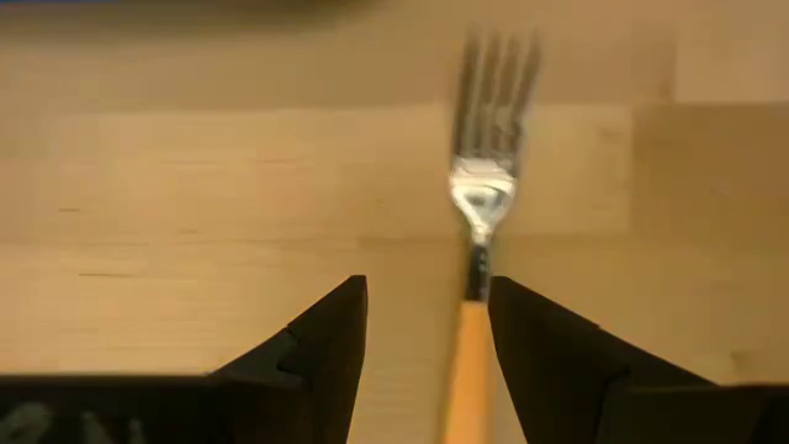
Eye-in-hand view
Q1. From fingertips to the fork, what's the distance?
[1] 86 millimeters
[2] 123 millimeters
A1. [1] 86 millimeters

